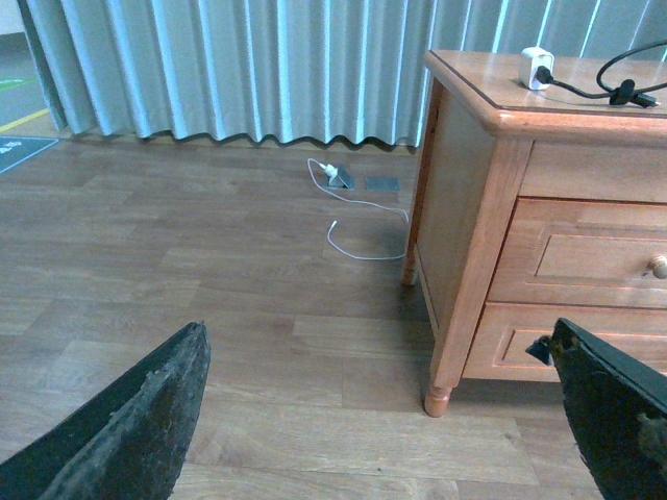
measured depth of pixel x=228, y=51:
156.3 centimetres.
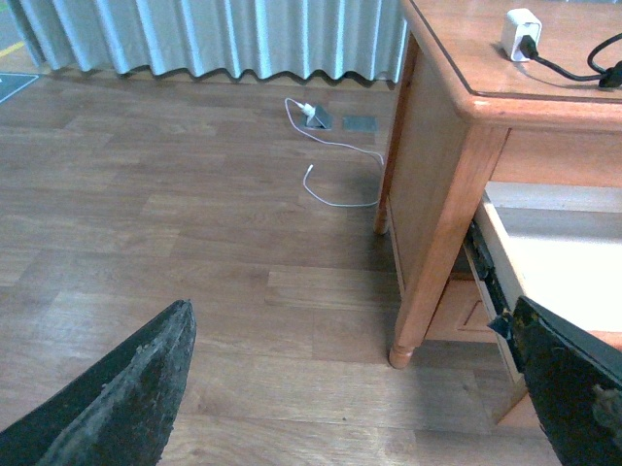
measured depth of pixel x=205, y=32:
152.2 centimetres.
